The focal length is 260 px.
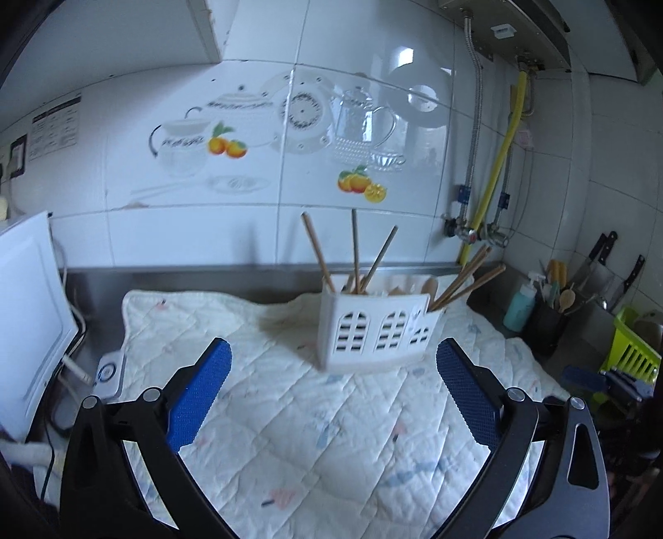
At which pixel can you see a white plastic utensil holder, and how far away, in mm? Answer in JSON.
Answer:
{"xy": [373, 331], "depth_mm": 351}

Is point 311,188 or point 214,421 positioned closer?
point 214,421

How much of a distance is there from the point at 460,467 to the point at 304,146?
0.52 metres

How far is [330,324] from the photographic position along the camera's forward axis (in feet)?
1.11

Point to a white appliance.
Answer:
(29, 311)

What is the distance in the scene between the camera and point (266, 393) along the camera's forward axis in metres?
0.32

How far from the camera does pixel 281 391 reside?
325mm

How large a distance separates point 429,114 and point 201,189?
44.7 cm

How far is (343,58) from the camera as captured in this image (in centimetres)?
33.2

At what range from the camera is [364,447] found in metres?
0.26

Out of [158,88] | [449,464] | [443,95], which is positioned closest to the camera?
[449,464]

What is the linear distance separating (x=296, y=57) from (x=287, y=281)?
39.5 centimetres

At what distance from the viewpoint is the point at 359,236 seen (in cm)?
48.6

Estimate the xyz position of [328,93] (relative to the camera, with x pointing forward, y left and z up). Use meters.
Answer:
(0.356, 0.010, 0.292)

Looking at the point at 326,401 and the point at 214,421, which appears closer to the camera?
the point at 214,421

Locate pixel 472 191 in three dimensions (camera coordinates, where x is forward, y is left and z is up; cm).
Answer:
(52.7, -33.0, 18.1)

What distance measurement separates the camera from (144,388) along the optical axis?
10.30 inches

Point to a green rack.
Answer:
[634, 356]

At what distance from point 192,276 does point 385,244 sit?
1.070 ft

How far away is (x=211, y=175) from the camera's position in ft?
1.17
